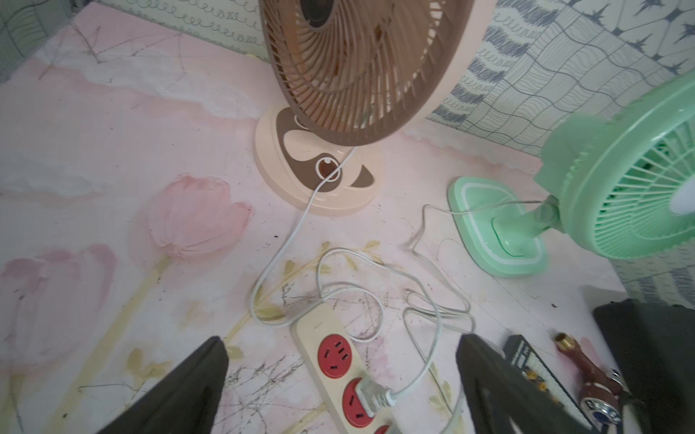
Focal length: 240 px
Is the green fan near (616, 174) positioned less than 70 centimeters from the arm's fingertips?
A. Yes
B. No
A. Yes
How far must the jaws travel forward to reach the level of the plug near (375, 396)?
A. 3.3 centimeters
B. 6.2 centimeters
B. 6.2 centimeters
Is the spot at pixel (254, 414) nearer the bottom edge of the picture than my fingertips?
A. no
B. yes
B. yes
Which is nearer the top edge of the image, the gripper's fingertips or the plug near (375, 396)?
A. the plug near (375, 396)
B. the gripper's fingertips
B. the gripper's fingertips
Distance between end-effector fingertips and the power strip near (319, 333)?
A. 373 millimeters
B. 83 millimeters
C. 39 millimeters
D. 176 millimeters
D. 176 millimeters
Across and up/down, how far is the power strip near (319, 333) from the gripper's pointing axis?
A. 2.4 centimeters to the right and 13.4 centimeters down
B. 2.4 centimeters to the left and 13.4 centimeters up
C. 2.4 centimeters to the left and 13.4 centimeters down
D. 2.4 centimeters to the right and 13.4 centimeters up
C. 2.4 centimeters to the left and 13.4 centimeters down
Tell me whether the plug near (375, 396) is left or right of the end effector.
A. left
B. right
B. right
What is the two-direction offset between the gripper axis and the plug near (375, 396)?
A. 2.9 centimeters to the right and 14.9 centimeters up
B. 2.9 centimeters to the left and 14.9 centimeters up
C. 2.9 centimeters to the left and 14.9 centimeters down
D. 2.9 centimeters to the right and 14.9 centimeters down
D. 2.9 centimeters to the right and 14.9 centimeters down
